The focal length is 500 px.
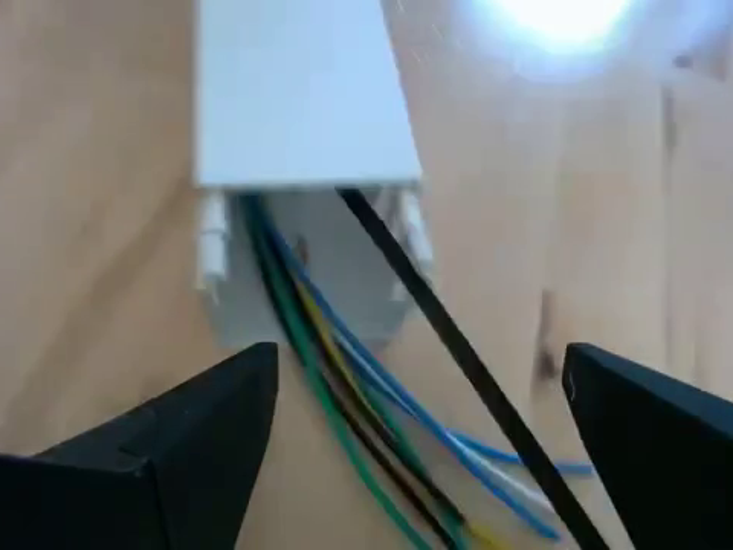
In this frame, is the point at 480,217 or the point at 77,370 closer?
the point at 77,370

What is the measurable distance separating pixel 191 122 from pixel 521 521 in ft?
0.533

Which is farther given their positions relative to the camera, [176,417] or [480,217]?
[480,217]

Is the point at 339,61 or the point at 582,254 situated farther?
the point at 582,254

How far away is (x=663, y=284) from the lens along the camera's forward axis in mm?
172

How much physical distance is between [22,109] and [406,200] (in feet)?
0.463

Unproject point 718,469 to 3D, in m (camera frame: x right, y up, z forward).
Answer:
(0.045, -0.025, 0.062)

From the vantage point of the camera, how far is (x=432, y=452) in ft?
0.433

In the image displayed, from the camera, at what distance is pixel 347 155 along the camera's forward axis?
0.362 feet

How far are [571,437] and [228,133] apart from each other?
12.2cm

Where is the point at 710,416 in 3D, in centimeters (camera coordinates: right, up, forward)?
(4.8, -2.0, 6.8)

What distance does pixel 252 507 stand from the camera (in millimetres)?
120

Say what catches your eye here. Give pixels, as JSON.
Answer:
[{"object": "cables", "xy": [327, 367]}]

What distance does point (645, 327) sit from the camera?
6.40 inches

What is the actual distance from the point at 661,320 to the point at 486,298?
6.2 cm

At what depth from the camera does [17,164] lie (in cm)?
15.4

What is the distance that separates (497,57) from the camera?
21.8cm

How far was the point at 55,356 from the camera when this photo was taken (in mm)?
128
